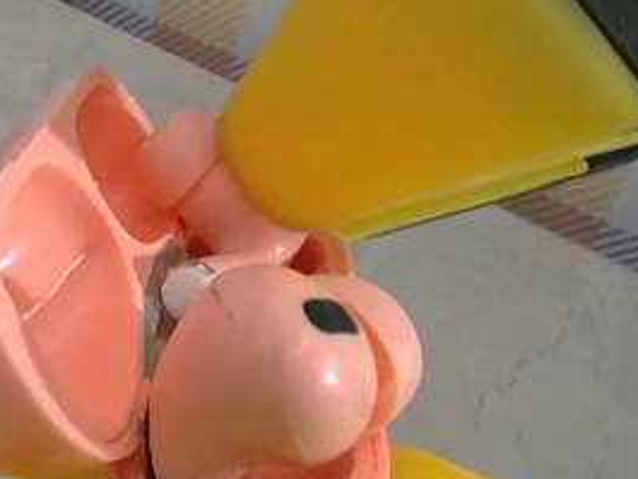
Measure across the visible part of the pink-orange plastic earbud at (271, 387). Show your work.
True span ≈ 1.6 cm
Opposite edges: (207, 286), (320, 465)
Apparent span = √((320 - 207)² + (465 - 286)²) = 212 px
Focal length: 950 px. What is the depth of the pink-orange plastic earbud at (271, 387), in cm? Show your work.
Distance = focal length × true span / apparent span = 950 × 1.6 / 212 = 7.2 cm
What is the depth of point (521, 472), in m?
0.476
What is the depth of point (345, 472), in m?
0.076
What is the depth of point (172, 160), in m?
0.098
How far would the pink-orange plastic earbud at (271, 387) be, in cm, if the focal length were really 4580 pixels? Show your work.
Distance = focal length × true span / apparent span = 4580 × 1.6 / 212 = 34.6 cm
